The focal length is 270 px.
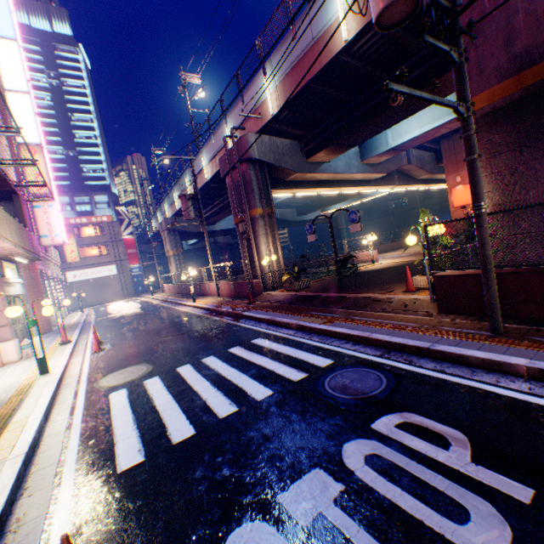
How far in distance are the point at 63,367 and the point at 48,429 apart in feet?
13.4

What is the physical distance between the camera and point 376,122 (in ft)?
45.3

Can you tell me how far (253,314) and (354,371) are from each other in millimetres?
6286

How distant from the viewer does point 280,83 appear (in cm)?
1330

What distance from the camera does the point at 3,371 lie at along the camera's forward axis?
30.6 feet

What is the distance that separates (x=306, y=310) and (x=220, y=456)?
6797 millimetres

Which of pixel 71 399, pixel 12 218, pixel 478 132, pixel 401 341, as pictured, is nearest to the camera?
pixel 401 341

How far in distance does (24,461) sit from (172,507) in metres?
2.71

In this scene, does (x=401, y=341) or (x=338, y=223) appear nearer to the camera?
(x=401, y=341)

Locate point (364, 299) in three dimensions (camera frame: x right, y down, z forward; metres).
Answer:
(3.10, 0.93, 9.16)

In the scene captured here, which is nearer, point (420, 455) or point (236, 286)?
point (420, 455)

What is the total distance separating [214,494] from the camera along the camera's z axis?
2.96m

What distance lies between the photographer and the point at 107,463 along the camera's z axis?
3.81 metres

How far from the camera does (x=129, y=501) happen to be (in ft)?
10.1

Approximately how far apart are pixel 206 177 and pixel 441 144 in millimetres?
19747

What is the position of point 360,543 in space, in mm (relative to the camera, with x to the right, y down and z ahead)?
(724, 2213, 2217)

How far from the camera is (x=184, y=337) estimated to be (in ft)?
33.9

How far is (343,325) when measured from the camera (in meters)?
7.41

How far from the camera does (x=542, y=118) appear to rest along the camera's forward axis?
5797 mm

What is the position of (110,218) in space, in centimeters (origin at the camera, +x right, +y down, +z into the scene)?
(-2435, -816, 4112)

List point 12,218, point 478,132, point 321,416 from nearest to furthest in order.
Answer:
1. point 321,416
2. point 478,132
3. point 12,218

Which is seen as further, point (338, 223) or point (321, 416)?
point (338, 223)

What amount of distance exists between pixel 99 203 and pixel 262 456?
75.7m
